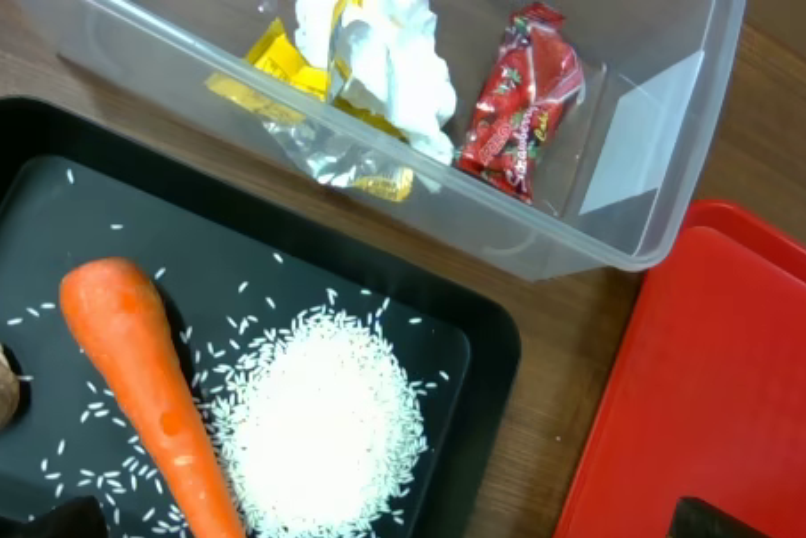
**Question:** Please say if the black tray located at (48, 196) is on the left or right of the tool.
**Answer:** The black tray? left.

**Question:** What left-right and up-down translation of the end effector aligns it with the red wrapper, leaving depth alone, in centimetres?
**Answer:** That's 8.0 centimeters to the right and 5.2 centimeters up.

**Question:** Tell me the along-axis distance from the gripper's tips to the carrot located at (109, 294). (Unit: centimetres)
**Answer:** About 15.3 centimeters, forward only.

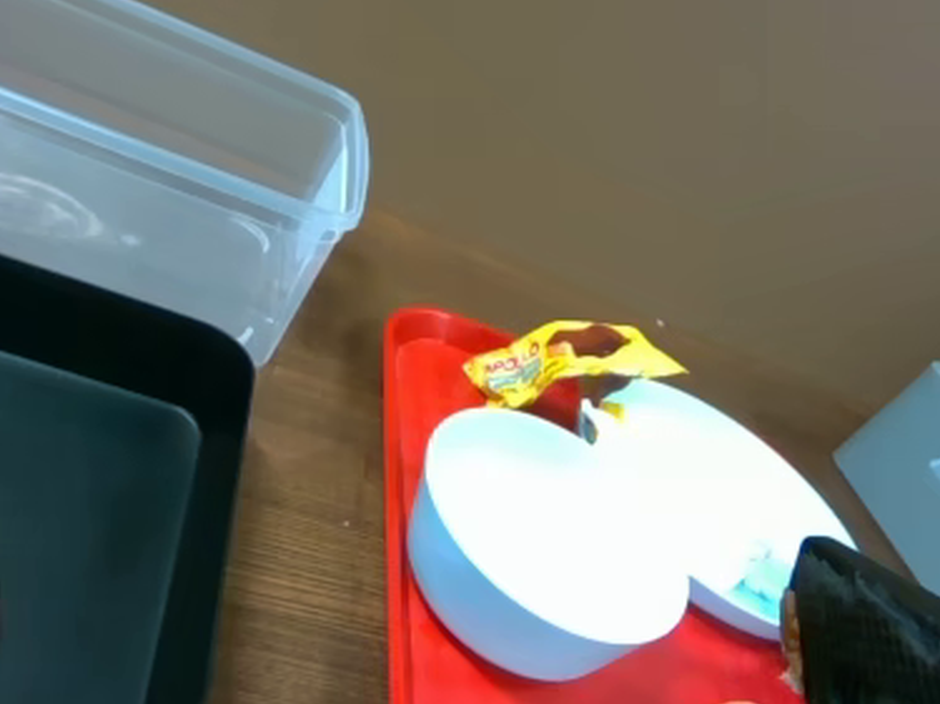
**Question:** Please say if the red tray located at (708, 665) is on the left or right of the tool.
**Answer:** The red tray? right.

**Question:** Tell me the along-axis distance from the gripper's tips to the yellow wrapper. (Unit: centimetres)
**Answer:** About 30.8 centimeters, forward only.

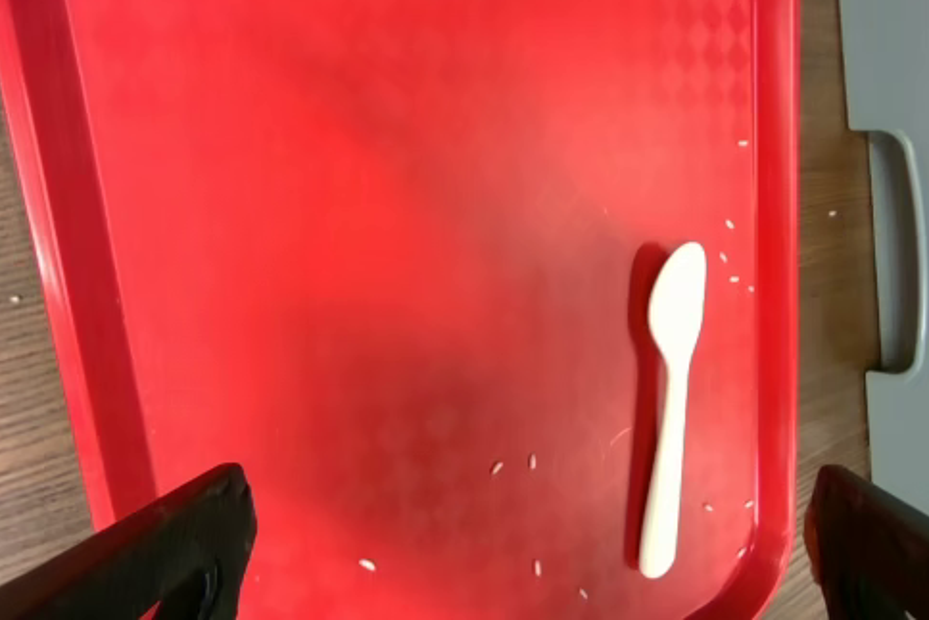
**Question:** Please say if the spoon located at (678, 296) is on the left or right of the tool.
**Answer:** The spoon? right.

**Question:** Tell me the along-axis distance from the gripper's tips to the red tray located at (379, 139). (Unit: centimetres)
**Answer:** About 13.4 centimeters, forward only.

